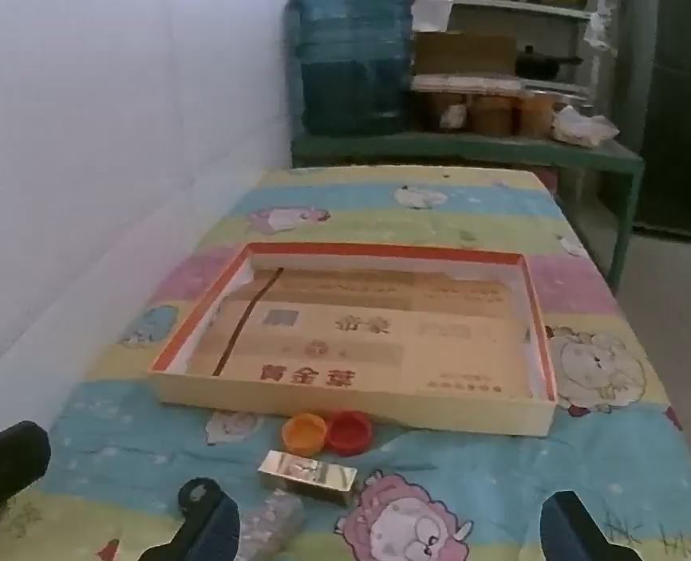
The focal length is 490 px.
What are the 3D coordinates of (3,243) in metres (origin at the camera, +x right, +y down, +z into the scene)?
(-0.264, -0.041, 0.314)

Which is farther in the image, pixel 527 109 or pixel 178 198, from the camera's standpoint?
pixel 527 109

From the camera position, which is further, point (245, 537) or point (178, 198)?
point (178, 198)

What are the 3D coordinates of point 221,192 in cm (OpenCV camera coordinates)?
(-18.9, -13.8, 73.2)

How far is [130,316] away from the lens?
1.616 feet

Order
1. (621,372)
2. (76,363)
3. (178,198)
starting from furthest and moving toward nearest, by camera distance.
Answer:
(178,198) > (76,363) > (621,372)

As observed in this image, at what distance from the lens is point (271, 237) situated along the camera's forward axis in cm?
64.1

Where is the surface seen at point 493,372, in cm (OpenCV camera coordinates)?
(11.7, 7.1, 37.2)

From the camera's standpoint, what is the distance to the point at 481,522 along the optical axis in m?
0.255

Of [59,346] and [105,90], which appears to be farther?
[105,90]

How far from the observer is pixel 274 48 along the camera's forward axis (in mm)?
932

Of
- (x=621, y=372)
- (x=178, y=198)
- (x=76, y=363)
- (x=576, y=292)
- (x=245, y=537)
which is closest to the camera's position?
(x=245, y=537)

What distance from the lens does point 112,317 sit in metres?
0.461

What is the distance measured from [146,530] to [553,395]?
0.282 m

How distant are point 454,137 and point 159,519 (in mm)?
1001

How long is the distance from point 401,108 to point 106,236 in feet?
2.696

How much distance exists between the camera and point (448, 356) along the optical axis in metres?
0.392

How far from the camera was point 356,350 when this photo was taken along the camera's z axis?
0.405 metres

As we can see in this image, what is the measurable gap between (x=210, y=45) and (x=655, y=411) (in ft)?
2.342

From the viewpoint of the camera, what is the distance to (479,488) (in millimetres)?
278

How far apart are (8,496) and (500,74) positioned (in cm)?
124.1

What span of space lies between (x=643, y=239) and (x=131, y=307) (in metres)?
2.061

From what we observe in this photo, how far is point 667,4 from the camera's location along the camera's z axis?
1.435m
